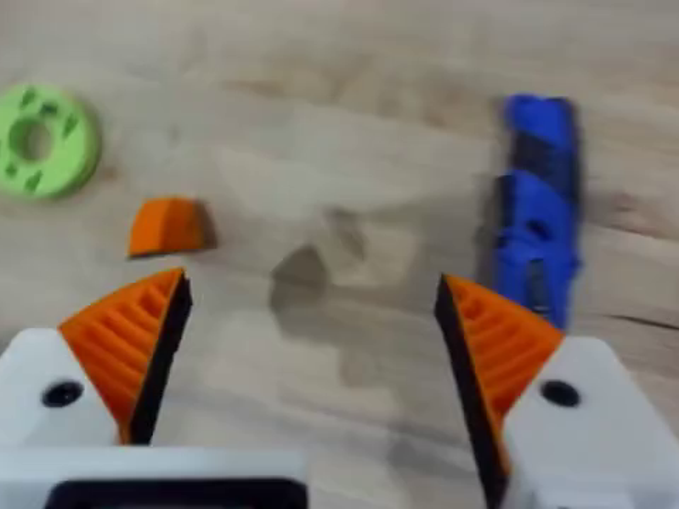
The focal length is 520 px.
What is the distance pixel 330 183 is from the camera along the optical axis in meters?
0.386

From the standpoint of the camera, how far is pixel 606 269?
381 mm

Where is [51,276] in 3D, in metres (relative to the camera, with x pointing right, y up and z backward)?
(-0.230, -0.018, -0.397)

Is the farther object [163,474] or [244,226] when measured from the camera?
[244,226]

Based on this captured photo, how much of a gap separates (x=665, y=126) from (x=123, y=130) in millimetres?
394

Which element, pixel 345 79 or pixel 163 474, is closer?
pixel 163 474

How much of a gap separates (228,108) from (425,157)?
0.152 meters

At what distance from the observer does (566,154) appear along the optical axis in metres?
0.344

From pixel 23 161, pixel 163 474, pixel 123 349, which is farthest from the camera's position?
pixel 23 161

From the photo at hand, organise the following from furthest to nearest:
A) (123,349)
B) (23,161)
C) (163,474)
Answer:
(23,161) → (123,349) → (163,474)

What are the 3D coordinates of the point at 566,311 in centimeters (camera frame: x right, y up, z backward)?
(14.6, -3.7, -34.7)

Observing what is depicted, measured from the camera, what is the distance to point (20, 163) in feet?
1.231

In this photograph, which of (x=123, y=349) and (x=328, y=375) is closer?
(x=123, y=349)

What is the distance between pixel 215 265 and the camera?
0.391m

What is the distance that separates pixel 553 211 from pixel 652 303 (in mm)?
109

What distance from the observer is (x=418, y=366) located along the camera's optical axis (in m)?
0.388

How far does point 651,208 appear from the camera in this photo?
378 mm

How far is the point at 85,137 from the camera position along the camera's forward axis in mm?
374

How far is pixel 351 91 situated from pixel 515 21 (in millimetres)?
126

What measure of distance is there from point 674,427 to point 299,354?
0.881 ft

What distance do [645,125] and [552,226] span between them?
0.112m

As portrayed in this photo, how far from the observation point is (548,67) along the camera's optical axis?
1.243 feet

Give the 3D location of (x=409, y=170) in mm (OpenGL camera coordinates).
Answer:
(51, 62, -384)
